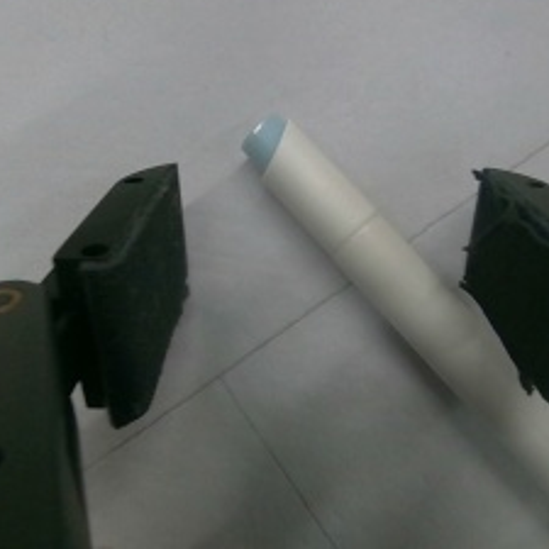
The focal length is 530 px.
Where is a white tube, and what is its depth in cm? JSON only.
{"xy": [445, 330], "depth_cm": 9.8}
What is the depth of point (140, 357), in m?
0.074
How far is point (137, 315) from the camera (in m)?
0.074
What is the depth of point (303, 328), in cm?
10.7
